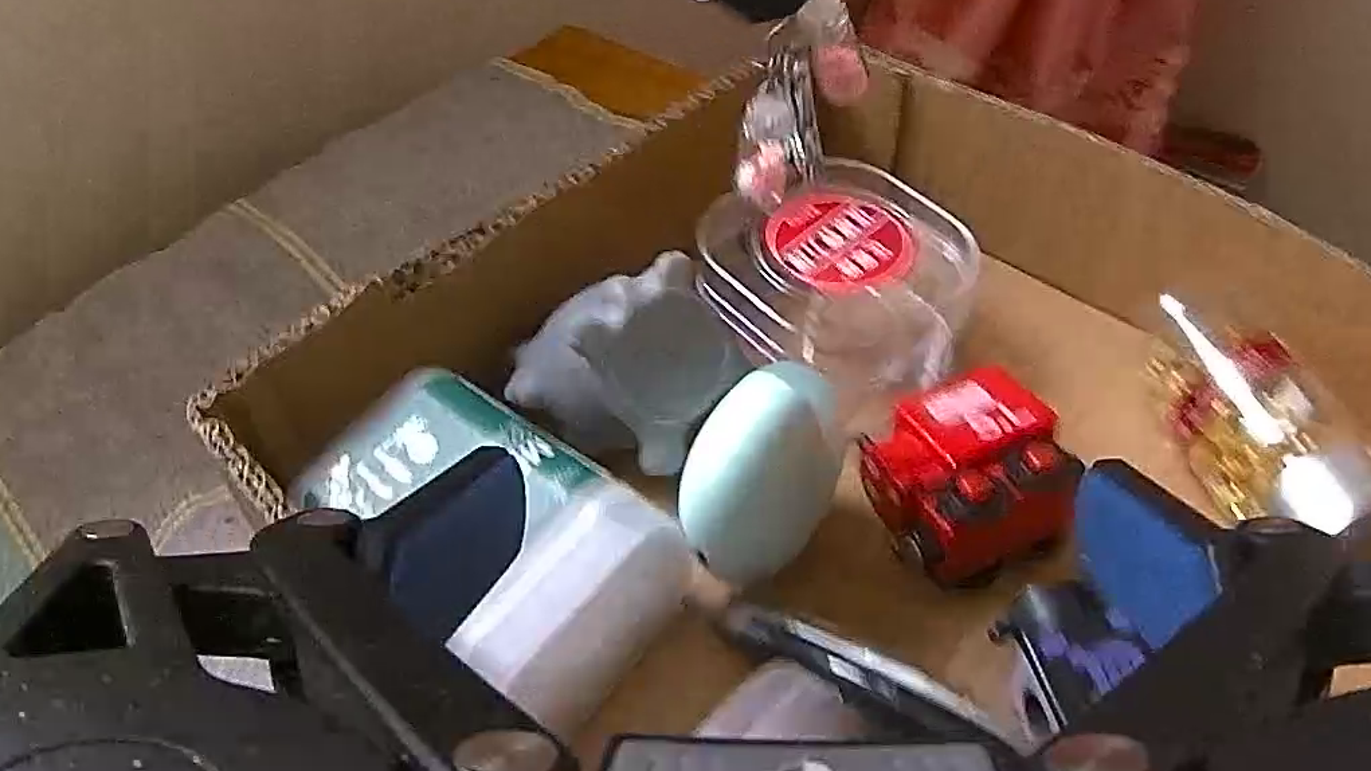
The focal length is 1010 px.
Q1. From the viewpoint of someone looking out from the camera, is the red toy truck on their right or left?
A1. Right

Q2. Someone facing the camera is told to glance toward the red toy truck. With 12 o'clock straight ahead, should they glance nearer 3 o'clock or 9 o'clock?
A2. 9 o'clock

